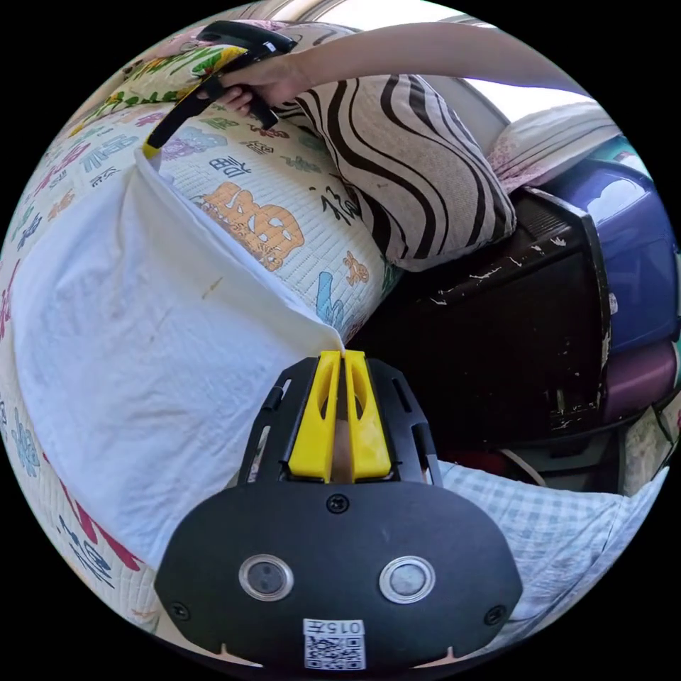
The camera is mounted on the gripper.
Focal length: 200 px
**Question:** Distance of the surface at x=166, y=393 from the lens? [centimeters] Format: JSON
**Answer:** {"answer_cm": 13.9}

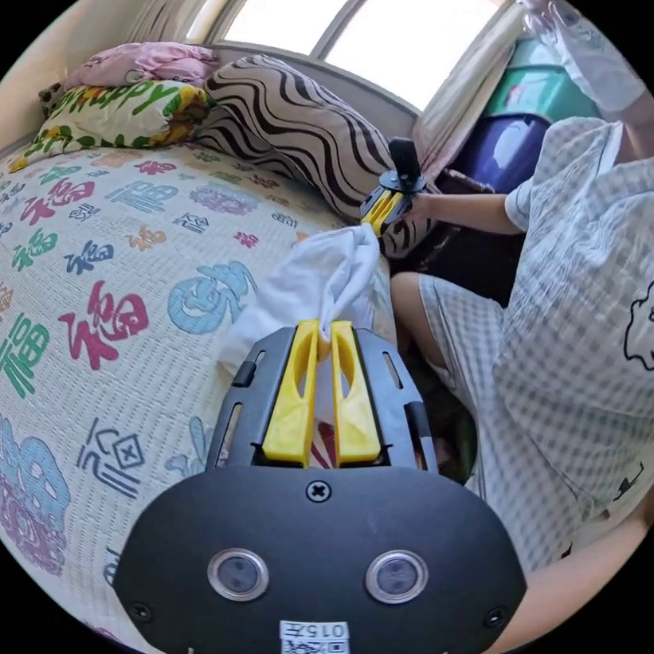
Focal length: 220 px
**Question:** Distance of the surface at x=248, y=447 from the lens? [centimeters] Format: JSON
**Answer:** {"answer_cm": 6.2}

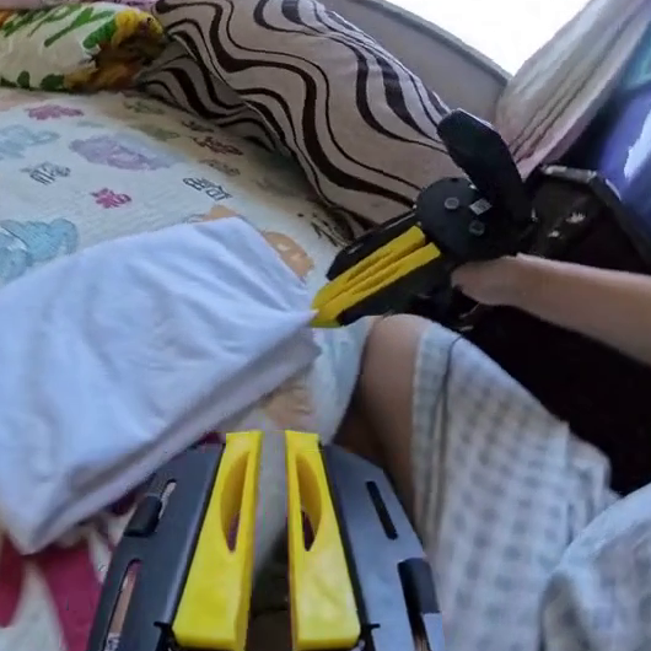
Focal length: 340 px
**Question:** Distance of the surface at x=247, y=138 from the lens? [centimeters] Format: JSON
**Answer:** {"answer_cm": 93.3}

